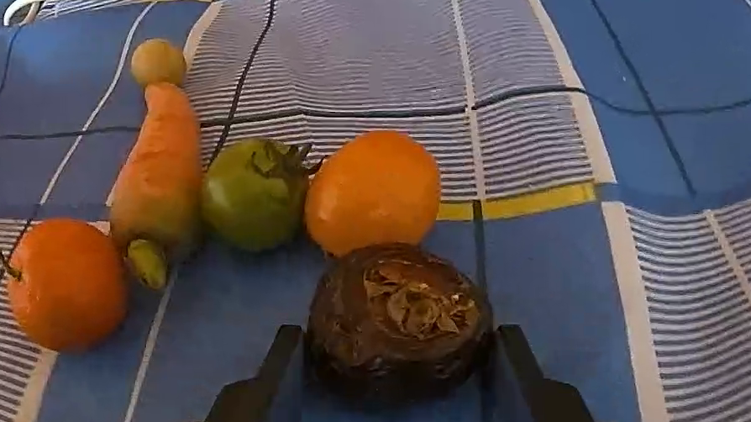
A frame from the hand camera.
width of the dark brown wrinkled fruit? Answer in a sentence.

The width across the dark brown wrinkled fruit works out to 4.1 cm.

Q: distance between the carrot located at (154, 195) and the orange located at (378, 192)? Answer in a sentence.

The segment joining the carrot located at (154, 195) and the orange located at (378, 192) has a length of 6.4 cm.

